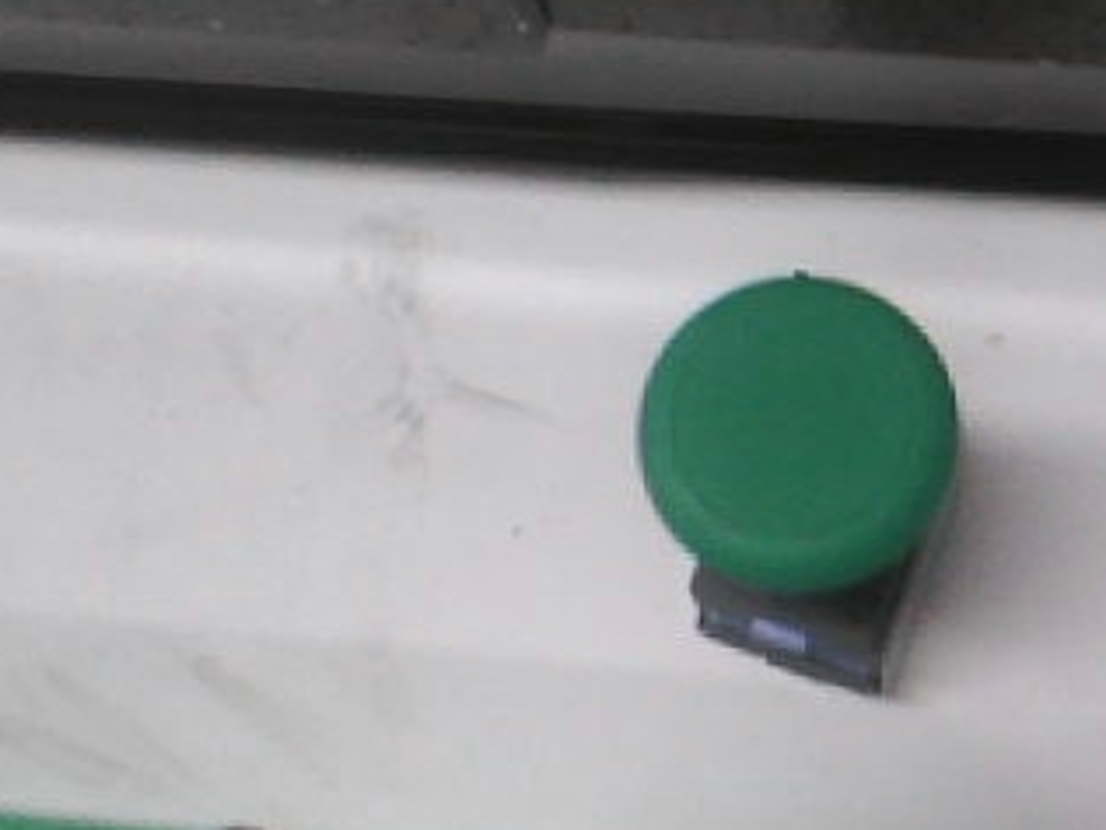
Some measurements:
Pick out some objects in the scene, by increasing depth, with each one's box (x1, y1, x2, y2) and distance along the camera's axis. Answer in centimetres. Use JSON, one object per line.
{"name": "green bottle cap", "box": [640, 273, 959, 592], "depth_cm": 20.4}
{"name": "small black box", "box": [690, 553, 920, 693], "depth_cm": 23.8}

